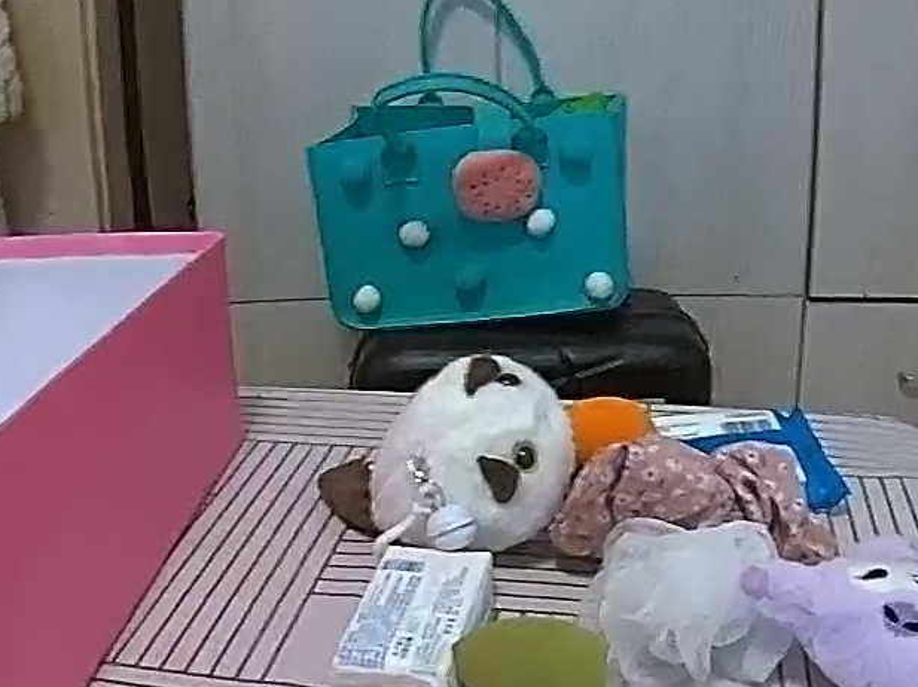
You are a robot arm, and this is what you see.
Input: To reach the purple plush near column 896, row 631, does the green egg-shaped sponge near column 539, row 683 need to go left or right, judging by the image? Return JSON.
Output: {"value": "right"}
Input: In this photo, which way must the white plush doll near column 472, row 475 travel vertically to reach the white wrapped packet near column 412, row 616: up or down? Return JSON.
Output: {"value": "down"}
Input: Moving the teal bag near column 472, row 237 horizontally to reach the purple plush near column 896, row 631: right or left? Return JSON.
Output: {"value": "right"}
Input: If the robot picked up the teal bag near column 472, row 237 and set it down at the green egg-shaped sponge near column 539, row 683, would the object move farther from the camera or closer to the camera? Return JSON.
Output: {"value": "closer"}
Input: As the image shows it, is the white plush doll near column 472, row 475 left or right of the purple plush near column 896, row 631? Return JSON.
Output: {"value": "left"}
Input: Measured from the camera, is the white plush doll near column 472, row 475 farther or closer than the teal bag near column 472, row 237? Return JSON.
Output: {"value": "closer"}
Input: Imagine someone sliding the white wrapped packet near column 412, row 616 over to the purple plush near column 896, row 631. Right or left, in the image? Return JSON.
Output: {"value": "right"}
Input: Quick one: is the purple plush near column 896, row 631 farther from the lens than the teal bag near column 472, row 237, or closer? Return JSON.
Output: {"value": "closer"}
